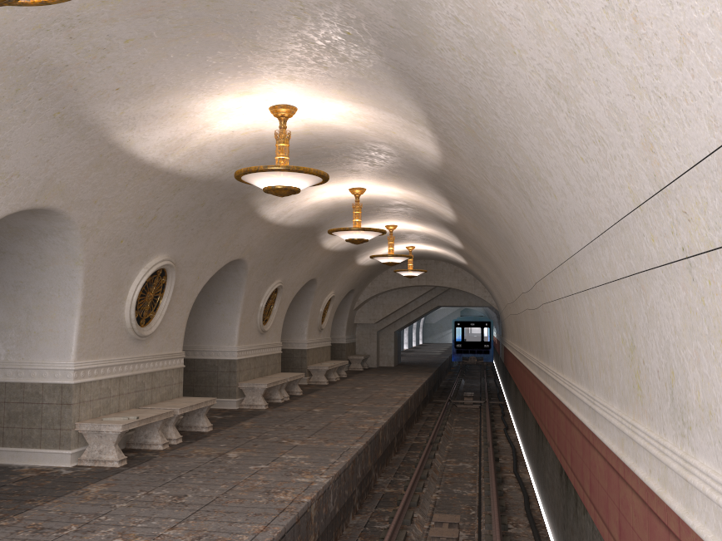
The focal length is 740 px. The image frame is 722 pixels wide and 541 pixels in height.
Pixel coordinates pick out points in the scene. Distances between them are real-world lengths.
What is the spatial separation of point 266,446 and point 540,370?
12.8 feet

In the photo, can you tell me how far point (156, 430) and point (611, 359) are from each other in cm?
716

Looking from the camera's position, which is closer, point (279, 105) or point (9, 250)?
point (279, 105)

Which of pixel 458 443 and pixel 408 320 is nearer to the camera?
pixel 458 443

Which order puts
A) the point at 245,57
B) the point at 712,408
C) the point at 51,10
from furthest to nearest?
the point at 245,57 → the point at 51,10 → the point at 712,408

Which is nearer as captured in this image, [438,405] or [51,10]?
[51,10]

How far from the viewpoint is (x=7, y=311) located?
8890 mm

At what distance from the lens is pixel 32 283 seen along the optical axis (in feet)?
28.6

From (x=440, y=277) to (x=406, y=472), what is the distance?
1358 cm

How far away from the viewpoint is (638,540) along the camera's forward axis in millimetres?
3890

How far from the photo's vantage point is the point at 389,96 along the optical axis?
258 inches

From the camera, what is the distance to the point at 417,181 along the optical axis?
10727 millimetres

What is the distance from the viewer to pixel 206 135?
27.0 ft

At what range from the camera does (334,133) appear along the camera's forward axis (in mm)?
8850

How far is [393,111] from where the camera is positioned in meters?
7.07

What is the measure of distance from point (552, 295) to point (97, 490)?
4.94 meters

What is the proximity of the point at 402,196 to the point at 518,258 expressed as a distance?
13.7ft

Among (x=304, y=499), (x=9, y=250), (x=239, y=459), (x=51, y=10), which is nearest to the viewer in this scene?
(x=51, y=10)

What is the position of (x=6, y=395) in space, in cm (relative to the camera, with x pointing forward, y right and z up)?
(886, -430, -152)

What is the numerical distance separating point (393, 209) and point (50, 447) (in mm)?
8139

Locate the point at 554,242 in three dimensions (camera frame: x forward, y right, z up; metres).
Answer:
(5.58, 1.45, 0.21)

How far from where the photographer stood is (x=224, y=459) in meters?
9.27

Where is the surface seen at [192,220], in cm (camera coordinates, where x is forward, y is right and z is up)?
(1039, -239, 71)
